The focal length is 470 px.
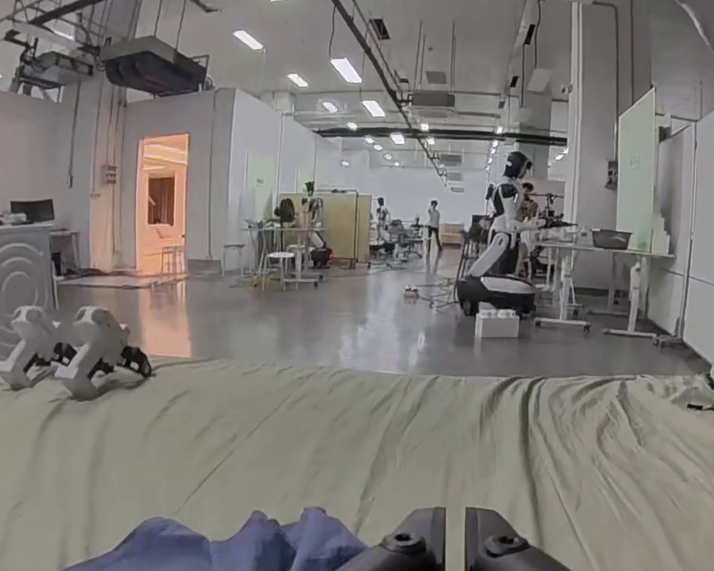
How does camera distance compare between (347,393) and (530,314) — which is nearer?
(347,393)

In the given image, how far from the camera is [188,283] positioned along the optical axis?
6.407 m

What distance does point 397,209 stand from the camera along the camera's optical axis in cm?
738.5

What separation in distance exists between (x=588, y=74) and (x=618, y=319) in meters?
3.433

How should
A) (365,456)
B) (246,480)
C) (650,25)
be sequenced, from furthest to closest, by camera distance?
1. (650,25)
2. (365,456)
3. (246,480)

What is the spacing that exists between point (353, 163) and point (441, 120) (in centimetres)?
162.8

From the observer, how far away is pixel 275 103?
7846 mm

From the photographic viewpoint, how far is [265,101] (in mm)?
7726

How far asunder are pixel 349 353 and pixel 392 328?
792 millimetres

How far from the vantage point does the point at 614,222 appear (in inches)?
201.43

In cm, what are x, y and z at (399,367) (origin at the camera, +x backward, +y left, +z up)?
(-290.0, -26.2, -51.5)

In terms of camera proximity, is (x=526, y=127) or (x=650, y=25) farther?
(x=526, y=127)

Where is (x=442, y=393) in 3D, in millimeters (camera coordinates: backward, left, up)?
(-910, -168, -218)

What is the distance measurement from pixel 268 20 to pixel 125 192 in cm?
357.2

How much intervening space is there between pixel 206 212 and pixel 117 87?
2.806 metres

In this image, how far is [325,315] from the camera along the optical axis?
444.3 centimetres

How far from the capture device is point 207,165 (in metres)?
7.175

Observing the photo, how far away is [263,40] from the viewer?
7.052 meters

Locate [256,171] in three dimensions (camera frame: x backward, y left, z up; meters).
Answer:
(-7.572, 1.704, 1.874)

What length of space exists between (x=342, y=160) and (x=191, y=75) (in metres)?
2.888

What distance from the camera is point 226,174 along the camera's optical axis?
708.7 centimetres

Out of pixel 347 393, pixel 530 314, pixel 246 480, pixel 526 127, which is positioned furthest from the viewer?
pixel 526 127
